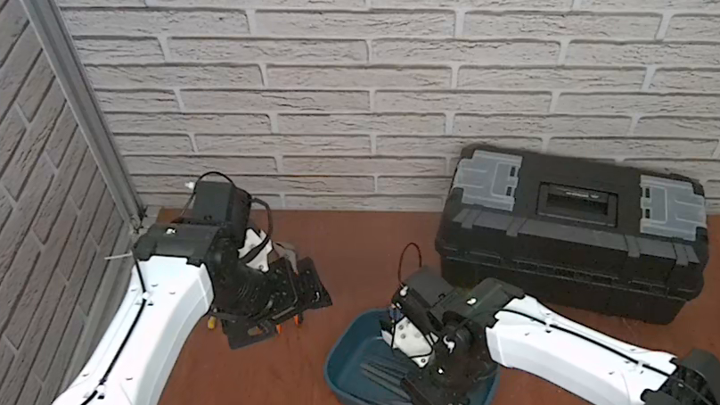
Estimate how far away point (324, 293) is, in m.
0.768
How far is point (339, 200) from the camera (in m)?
1.255
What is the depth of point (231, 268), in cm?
64.3
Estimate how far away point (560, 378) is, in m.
0.605
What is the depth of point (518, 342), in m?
0.626
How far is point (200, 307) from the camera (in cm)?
59.2
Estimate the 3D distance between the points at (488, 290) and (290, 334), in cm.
47.2
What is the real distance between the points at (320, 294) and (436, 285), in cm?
13.9
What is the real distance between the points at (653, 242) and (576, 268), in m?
0.118
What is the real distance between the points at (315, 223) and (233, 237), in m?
0.524
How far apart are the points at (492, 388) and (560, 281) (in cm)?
20.5
